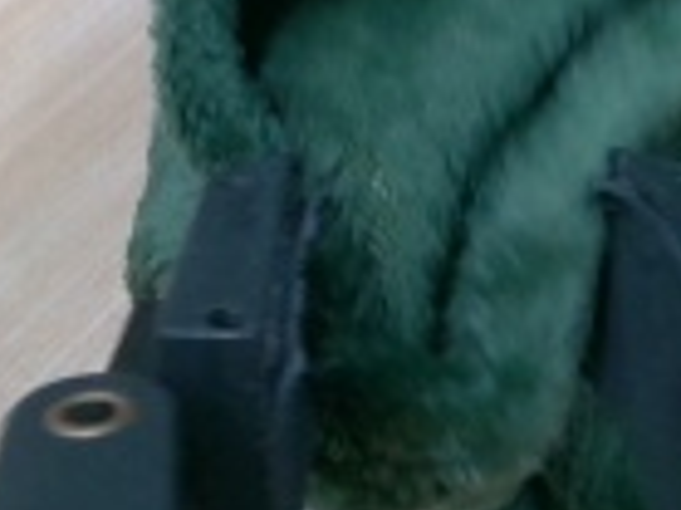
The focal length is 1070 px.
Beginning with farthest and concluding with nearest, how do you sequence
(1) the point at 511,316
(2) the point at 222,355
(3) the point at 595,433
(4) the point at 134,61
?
(4) the point at 134,61 → (3) the point at 595,433 → (1) the point at 511,316 → (2) the point at 222,355

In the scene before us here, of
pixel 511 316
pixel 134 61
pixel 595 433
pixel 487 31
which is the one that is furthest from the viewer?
pixel 134 61

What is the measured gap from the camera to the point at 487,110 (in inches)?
4.31

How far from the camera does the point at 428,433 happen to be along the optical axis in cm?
11.4

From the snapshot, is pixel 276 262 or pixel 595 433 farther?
pixel 595 433

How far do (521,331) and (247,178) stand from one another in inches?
1.13

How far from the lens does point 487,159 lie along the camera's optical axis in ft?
0.343

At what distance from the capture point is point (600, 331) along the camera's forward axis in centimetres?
10.1

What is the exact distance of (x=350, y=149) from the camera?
0.345 ft

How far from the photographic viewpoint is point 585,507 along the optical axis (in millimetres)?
145

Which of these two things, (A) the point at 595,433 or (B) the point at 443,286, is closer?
(B) the point at 443,286

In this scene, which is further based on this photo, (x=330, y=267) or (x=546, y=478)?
(x=546, y=478)

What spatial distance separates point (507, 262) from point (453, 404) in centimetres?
2.2

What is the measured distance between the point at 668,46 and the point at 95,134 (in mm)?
128

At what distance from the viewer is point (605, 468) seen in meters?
0.146

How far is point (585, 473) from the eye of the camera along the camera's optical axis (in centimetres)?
14.6

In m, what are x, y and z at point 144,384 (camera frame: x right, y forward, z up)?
(-0.013, 0.074, -0.009)

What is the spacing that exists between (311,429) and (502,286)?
0.072ft

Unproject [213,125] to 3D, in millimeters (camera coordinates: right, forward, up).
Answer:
(-13, 104, 13)

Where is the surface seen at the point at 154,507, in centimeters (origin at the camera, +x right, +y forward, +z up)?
(-1.1, 6.3, -1.5)

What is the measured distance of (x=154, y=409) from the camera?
0.235 ft

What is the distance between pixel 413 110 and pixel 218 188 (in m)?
0.031
